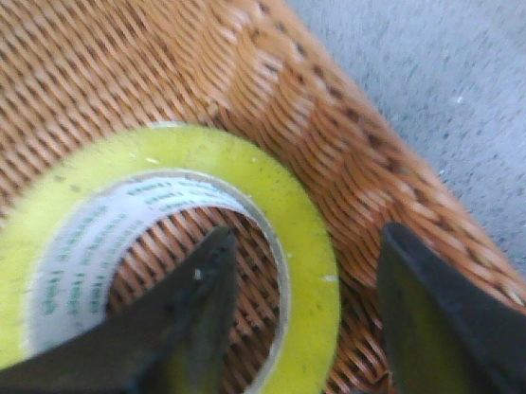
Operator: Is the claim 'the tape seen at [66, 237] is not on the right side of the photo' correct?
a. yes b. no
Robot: a
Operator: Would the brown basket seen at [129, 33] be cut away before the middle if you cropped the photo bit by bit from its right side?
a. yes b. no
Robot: b
